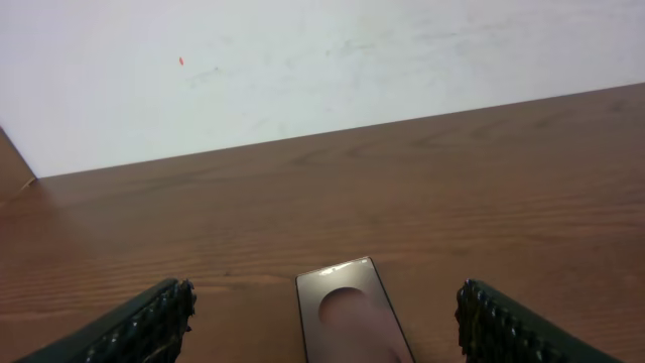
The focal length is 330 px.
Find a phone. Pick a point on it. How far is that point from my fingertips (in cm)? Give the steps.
Where the fingertips would meet: pixel (321, 297), depth ≈ 9.5 cm
Phone: pixel (353, 333), depth ≈ 25.1 cm
Forward = object depth - fingertip depth = 25.1 - 9.5 = 15.6 cm
Right of the fingertips ≈ 2.2 cm
Down from the fingertips ≈ 8.3 cm
Total distance = √(forward² + right² + down²) = √(15.6² + 2.2² + 8.3²) = 17.8 cm
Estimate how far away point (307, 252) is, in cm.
34.9
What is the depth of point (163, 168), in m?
0.584
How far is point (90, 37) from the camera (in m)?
0.515
